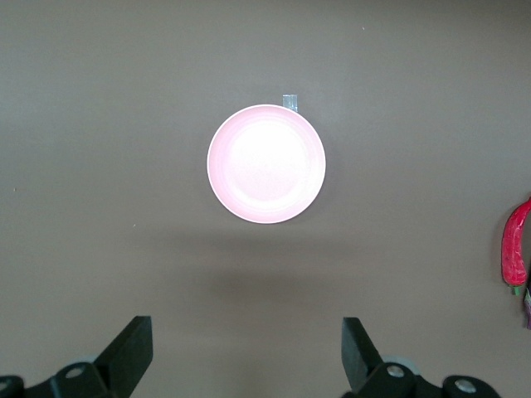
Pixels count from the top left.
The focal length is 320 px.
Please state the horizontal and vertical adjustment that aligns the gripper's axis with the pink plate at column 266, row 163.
0.3 in right and 3.7 in up
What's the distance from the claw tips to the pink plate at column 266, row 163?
approx 16.3 in
